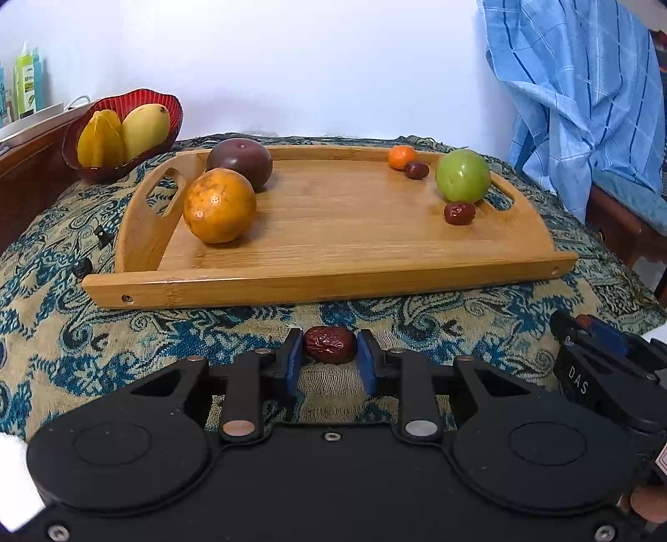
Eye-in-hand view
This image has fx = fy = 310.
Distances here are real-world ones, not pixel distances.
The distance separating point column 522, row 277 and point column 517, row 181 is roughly 35.8 centimetres.
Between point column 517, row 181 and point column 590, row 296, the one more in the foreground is point column 590, row 296.
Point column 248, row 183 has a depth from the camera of 20.6 centimetres.
